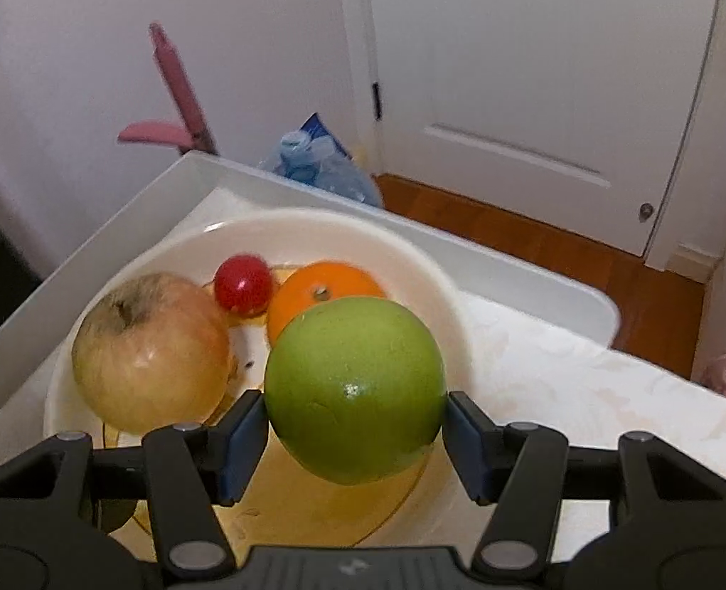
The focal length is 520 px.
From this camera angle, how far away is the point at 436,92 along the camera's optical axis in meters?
1.212

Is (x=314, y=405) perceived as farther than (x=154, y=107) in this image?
No

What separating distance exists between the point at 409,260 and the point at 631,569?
0.207 metres

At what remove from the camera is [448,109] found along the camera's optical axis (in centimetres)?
123.4

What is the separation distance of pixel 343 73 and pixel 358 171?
446 mm

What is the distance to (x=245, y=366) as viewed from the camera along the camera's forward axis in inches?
10.06

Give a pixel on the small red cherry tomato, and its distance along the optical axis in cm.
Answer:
[241,284], 25.7 cm

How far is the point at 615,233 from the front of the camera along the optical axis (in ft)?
4.027

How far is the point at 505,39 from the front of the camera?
100.7cm

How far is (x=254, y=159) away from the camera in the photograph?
109.6cm

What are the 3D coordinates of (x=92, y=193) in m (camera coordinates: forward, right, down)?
(0.763, -0.433, -0.160)

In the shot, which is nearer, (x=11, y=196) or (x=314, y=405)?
(x=314, y=405)

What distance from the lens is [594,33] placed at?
88.8cm

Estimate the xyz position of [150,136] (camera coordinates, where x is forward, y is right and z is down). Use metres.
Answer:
(0.492, -0.216, -0.160)

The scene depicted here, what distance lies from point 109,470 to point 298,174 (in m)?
0.840

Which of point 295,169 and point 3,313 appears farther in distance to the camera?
point 295,169

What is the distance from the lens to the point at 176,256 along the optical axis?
275mm

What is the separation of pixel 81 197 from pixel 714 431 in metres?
0.846
